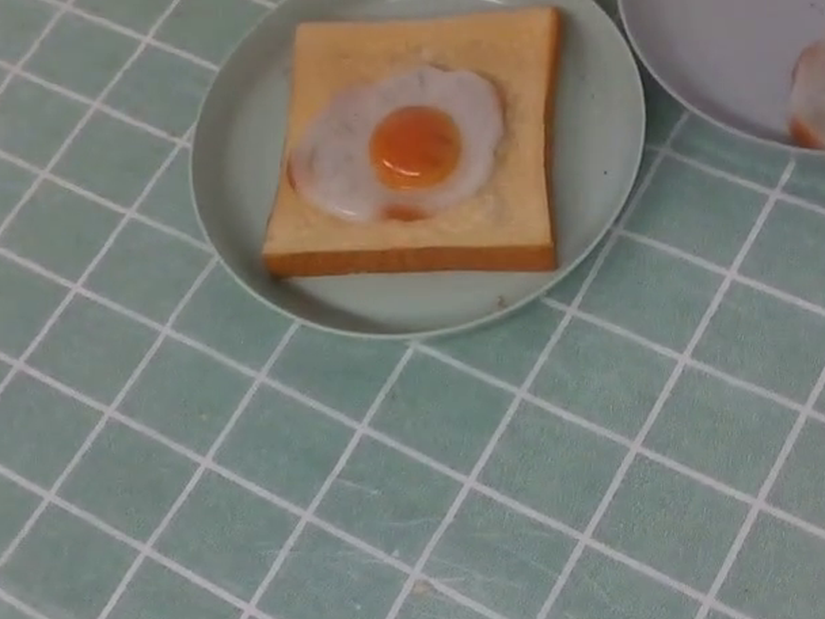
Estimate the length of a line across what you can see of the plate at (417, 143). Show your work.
True size: about 19.1 cm
Edge pixels: (193, 143), (642, 143)
Size in the image = 642 - 193 = 449 px
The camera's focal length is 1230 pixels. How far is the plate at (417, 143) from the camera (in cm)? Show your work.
Distance from the camera = focal length * true size / size in the image = 1230 * 19.1 / 449 = 52.3 cm
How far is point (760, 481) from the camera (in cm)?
44.1
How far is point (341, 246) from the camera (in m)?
0.48
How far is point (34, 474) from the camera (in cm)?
49.4
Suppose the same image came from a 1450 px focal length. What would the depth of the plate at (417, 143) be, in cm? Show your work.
Distance from the camera = focal length * true size / size in the image = 1450 * 19.1 / 449 = 61.7 cm
